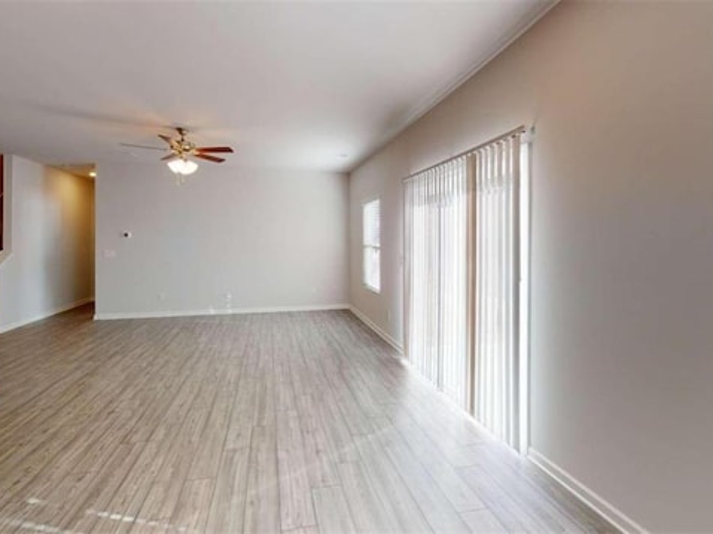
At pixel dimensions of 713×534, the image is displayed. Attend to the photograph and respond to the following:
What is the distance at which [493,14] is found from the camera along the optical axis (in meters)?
2.52

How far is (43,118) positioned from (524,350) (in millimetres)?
5405

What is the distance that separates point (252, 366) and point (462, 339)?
2.36 m

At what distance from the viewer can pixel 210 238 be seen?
7.70m

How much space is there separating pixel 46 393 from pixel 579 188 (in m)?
4.54

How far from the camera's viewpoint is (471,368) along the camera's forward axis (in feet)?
10.7

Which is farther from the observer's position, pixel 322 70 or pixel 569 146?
pixel 322 70

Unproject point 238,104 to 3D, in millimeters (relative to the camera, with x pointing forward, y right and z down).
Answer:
(4111, -1212, -1662)

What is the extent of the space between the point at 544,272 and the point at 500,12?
1599 mm

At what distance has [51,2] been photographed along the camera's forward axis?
7.58ft

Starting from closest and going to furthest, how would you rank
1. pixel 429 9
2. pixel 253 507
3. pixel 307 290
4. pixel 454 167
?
pixel 253 507 → pixel 429 9 → pixel 454 167 → pixel 307 290

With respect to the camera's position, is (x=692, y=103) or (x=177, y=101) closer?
(x=692, y=103)

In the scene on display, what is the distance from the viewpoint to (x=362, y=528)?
1972 mm

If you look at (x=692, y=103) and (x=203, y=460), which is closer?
(x=692, y=103)

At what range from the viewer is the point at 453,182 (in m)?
3.59

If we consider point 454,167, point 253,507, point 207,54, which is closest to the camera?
point 253,507

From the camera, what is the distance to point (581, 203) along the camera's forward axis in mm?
2244

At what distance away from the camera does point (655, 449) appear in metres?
1.84

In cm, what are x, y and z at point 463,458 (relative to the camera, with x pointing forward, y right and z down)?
(265, 68, 123)

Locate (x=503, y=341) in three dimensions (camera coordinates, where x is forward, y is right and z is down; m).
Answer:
(2.84, 1.00, 0.51)

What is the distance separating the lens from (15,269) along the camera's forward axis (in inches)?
250

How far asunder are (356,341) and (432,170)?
8.93ft

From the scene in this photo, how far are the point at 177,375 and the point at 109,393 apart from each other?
67cm
